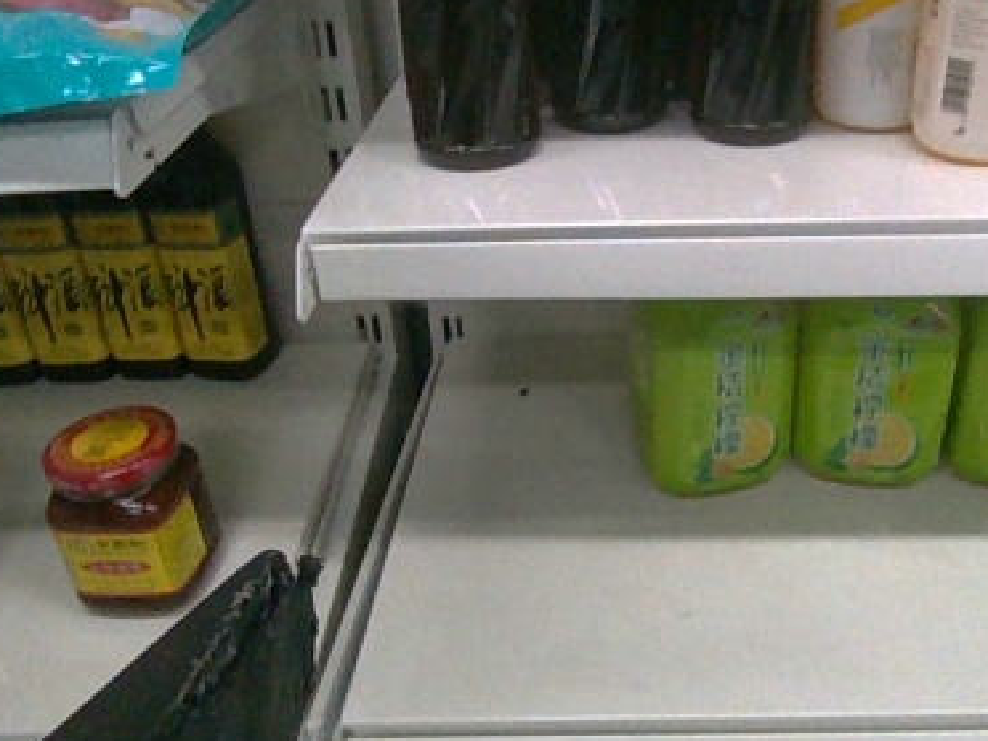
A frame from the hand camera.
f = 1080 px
Input: How far to go forward till I'm level with the white shelf board at (721, 224)?
Output: 0.362 m.
